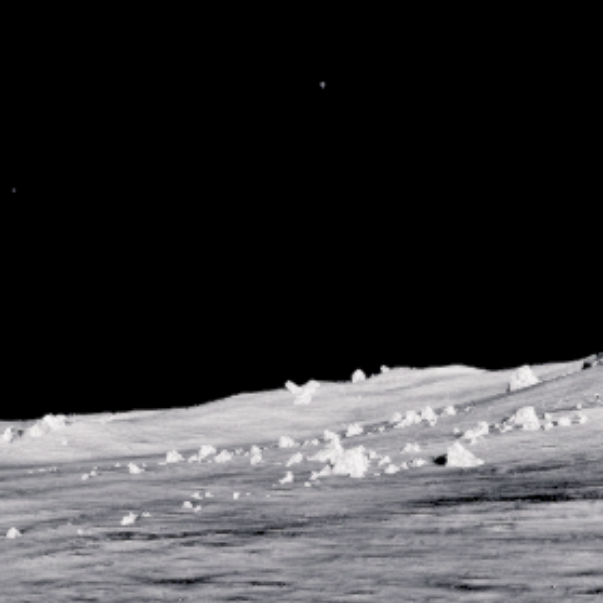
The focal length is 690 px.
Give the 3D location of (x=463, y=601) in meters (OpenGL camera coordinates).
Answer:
(2.46, -4.76, -10.74)

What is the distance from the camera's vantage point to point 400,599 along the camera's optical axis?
36.4 feet

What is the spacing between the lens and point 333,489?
2952 cm

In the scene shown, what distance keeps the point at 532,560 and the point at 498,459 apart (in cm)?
2414

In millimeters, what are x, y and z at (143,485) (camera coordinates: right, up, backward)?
(-9466, -11158, -39286)

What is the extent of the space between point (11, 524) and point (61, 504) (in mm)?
5457

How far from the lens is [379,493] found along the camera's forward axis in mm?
26656

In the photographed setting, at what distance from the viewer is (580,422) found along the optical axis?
1856 inches

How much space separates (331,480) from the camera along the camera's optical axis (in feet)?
110

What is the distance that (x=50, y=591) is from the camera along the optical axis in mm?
13649

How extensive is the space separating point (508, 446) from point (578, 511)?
23.7 m

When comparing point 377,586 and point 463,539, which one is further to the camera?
point 463,539

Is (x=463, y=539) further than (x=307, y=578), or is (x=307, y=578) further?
(x=463, y=539)

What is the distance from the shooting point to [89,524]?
78.7ft

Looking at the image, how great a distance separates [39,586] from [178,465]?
39.4 metres

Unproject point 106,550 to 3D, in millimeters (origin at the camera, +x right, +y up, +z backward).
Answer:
(-5498, -7094, -18311)

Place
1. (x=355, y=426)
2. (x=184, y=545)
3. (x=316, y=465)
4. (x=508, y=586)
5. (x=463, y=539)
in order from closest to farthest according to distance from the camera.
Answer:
(x=508, y=586) < (x=463, y=539) < (x=184, y=545) < (x=316, y=465) < (x=355, y=426)

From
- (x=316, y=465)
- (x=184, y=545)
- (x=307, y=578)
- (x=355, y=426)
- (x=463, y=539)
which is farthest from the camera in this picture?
(x=355, y=426)

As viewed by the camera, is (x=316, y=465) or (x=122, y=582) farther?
(x=316, y=465)

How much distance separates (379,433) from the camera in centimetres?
6338

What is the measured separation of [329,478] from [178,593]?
22888 mm

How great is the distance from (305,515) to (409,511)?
3.29 metres

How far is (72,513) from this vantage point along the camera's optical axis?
27753mm
